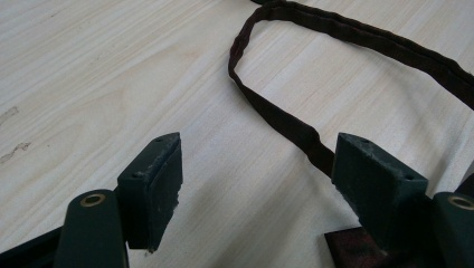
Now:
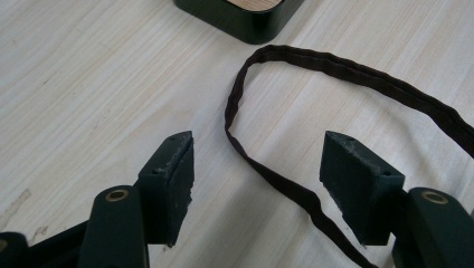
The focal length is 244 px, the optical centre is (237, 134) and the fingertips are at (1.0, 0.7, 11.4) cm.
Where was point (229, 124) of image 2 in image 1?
[233, 65]
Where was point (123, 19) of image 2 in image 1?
out of view
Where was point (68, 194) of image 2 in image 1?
[58, 115]
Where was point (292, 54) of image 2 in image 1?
[300, 11]
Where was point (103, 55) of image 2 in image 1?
[115, 0]
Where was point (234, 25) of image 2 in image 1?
out of view
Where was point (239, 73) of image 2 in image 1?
[247, 22]
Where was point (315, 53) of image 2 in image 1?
[322, 12]
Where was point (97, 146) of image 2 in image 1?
[96, 75]
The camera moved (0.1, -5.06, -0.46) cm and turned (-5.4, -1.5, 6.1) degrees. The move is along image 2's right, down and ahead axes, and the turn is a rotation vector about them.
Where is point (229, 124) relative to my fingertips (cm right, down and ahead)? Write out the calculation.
Same point in image 1: (233, 65)
Lens distortion: small
Without the rotation = (233, 65) rotated by (5.4, 1.5, -6.1) degrees = (231, 40)
Shift in y = 40 − 124 = -84 px
Pixels from centre = 40 − 134 = -94 px
Depth = (focal length × move down − pixels from centre × move ahead) / shift = (244 × (-5.06) − (-94) × (-0.46)) / (-84) = (-1234.64 − 43.24) / (-84) = -1277.88 / (-84) = 15.2 cm
Right of the camera = (x − centre x) × depth / focal length = (229 − 237) × 15.2 / 244 = -0.5 cm
Down from the camera = (y − centre y) × depth / focal length = (124 − 134) × 15.2 / 244 = -0.6 cm
From the fingertips = (right, down, depth) − fingertips = (-0.5, -0.6, 15.2) − (1.0, 0.7, 11.4) = (-1.5, -1.3, 3.8) cm
Between the fingers? no
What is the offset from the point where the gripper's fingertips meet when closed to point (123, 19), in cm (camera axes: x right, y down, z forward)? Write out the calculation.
Same point in image 1: out of view, so can't triangulate
Estimated depth ≈ 19.2 cm
Right of the camera ≈ -9.1 cm
Down from the camera ≈ -9.2 cm
From the fingertips = (right, down, depth) − fingertips = (-9.1, -9.2, 19.2) − (1.0, 0.7, 11.4) = (-10.1, -9.9, 7.8) cm
Between the fingers? no
